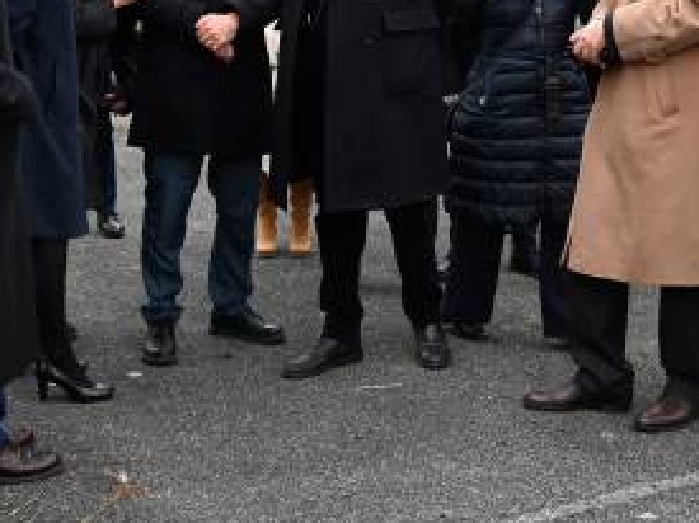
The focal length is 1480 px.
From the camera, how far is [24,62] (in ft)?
15.3

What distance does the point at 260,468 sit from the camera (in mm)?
4513

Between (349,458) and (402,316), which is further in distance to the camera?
(402,316)

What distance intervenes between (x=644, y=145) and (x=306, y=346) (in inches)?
72.7

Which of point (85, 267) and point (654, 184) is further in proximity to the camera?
point (85, 267)

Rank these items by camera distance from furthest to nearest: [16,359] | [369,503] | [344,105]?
[344,105] → [369,503] → [16,359]

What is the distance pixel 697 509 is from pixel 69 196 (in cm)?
216

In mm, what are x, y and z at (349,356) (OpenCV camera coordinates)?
(0, 357, 5655)

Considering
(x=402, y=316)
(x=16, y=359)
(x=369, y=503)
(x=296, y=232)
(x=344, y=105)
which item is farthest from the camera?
(x=296, y=232)

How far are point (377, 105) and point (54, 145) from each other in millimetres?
1208

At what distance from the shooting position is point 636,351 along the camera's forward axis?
19.3 ft

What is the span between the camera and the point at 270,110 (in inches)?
228

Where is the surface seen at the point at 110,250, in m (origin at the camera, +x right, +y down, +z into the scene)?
(-1.26, -0.06, 7.89)

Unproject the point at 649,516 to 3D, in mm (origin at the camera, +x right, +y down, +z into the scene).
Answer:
(815, 690, 4087)

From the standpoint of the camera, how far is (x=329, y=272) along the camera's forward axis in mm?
5636

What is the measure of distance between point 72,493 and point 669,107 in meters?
2.19

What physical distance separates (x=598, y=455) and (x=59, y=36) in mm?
2149

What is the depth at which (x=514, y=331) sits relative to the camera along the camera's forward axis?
619 cm

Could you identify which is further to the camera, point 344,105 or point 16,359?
point 344,105

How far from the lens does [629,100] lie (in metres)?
4.77

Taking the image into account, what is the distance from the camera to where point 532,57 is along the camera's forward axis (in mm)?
5648

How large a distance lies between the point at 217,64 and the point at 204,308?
4.53ft

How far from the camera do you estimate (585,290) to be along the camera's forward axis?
5.03m
